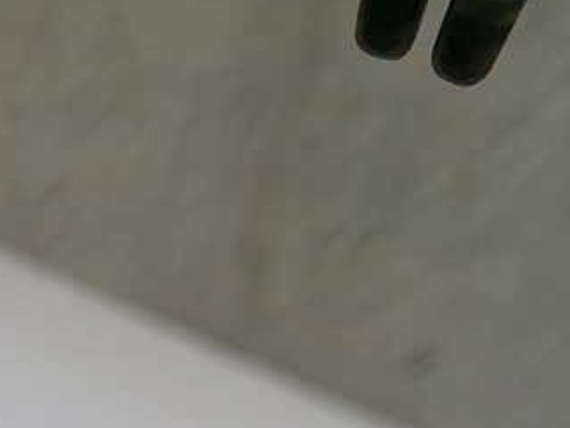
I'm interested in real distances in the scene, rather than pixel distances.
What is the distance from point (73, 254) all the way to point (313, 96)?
0.317m

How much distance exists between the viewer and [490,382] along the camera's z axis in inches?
25.01

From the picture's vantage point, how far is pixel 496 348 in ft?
2.071

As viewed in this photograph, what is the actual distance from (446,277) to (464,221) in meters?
0.052

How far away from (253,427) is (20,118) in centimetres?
43.7

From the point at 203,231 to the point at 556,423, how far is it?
35.7 centimetres

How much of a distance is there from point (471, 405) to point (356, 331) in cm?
11.7

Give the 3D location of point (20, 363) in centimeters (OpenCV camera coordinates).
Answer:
(-21.4, 12.1, 54.3)

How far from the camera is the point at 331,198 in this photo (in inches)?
26.11

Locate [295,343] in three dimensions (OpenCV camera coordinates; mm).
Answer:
(9, 126, 686)

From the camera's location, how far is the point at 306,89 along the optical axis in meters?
0.660

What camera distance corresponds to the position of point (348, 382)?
2.210ft

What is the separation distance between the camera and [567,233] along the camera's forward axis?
0.606 meters

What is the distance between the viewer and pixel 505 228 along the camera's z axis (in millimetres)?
620

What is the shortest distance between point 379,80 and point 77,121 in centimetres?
32.3

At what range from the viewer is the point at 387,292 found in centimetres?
65.5

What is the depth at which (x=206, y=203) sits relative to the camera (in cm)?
70.2

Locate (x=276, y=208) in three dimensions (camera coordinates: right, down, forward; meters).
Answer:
(-0.010, -0.005, 0.680)
